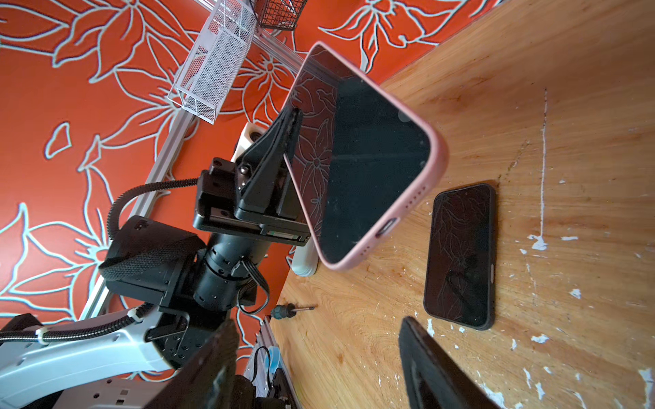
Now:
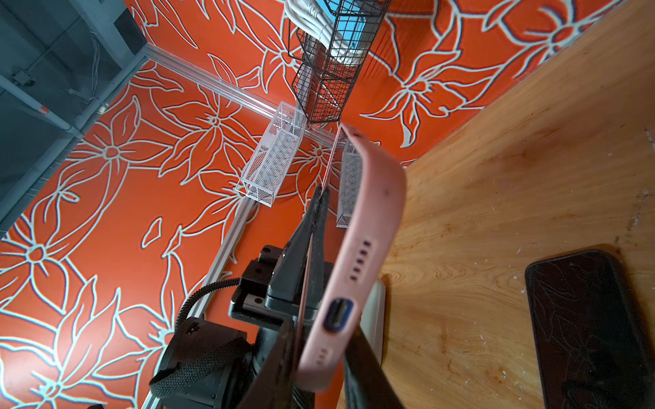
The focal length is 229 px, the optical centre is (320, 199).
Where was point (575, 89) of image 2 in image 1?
[511, 41]
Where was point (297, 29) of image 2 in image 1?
out of view
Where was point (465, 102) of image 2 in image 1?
[423, 35]
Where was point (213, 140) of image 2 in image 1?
[130, 27]
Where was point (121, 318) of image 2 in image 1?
[35, 235]
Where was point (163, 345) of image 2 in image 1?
[96, 261]
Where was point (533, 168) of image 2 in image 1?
[462, 112]
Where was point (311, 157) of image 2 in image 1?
[260, 71]
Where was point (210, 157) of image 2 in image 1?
[130, 51]
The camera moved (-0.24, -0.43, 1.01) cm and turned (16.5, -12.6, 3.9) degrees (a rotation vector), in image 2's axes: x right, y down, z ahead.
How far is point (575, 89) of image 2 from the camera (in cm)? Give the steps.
Match in image 1: (511, 41)
Lens distortion: small, but non-square pixels can throw off triangulation
Estimated depth ≈ 29.9 cm
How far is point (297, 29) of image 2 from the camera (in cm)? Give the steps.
Match in image 1: out of view, so can't triangulate
Estimated depth ≈ 50.2 cm
